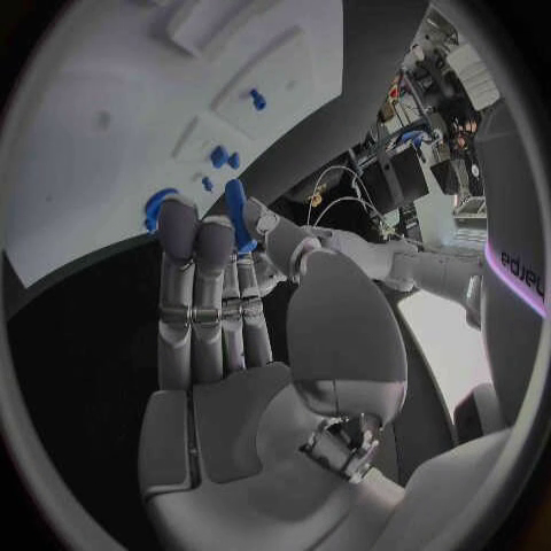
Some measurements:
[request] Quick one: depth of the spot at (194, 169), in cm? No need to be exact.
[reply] 19 cm
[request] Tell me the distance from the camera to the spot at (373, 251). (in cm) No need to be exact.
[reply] 37 cm
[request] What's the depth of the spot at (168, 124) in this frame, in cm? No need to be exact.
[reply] 10 cm
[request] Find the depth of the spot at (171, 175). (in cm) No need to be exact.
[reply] 17 cm
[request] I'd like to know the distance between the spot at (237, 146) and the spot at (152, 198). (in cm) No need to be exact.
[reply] 14 cm
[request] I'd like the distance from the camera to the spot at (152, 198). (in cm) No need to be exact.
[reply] 18 cm
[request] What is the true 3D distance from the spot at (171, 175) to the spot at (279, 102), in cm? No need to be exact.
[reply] 17 cm
